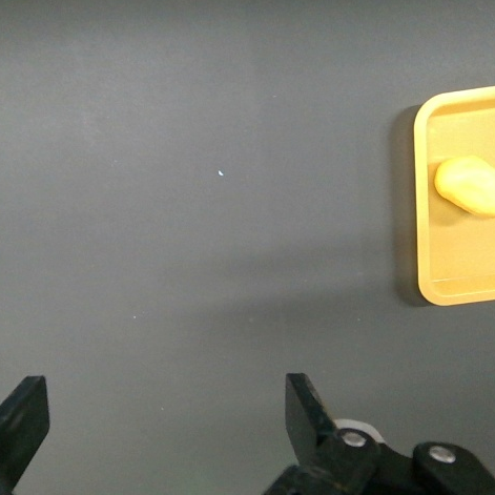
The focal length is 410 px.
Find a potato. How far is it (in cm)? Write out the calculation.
Position in the image: (476, 188)
Opposite edges: (463, 209), (489, 164)
Apparent span = sqrt((489 - 463)^2 + (209 - 164)^2) = 52 px
Physical span ≈ 5.8 cm
Distance from the camera = focal length * physical span / apparent span = 410 * 5.8 / 52 = 45.7 cm
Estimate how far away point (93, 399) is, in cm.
59.1
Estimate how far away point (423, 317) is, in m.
0.560
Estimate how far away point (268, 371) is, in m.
0.578
